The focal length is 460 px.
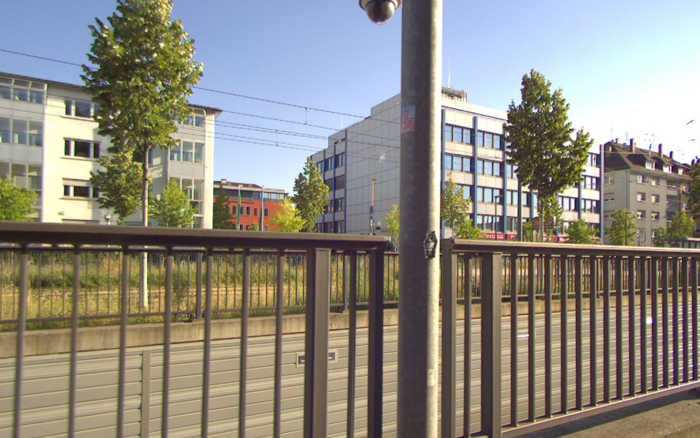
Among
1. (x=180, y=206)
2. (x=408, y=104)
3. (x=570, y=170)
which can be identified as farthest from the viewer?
(x=180, y=206)

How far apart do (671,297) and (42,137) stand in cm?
4058

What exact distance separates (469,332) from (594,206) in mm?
69169

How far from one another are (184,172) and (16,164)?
11.6 metres

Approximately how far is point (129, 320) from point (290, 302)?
2.43 metres

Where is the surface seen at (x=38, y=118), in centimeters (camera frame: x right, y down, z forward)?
(-2264, -694, 3340)

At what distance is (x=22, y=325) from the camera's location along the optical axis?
226 inches

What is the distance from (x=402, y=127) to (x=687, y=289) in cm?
264

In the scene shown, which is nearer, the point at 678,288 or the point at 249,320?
the point at 678,288

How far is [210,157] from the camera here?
40.6 meters

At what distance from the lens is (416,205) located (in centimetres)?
183

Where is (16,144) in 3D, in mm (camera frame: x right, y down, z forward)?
(-23558, -5034, 32369)

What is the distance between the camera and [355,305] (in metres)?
8.55

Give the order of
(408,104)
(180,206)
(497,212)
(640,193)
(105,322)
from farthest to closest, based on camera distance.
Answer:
(640,193) → (497,212) → (180,206) → (105,322) → (408,104)

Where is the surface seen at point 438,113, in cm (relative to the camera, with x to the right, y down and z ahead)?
(34, -39, 178)

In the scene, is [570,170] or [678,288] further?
[570,170]

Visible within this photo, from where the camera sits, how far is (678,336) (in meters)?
2.98

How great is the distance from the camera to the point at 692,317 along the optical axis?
3155 mm

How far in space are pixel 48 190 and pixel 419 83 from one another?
39.8 m

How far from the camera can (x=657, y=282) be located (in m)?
2.94

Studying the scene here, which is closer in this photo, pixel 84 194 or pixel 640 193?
pixel 84 194

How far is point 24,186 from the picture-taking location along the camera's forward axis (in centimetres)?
2950

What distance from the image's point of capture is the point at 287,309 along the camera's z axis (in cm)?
777
